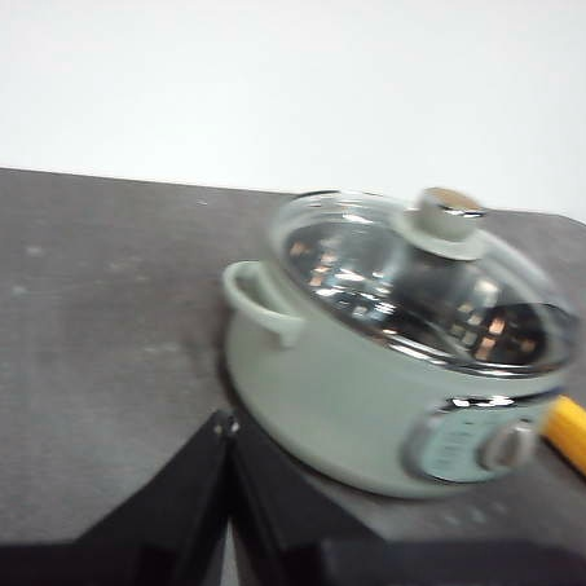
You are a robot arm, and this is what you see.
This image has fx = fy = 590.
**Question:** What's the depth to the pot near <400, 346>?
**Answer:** Looks like 35 cm.

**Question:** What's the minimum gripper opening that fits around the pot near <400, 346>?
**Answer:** About 25 cm across.

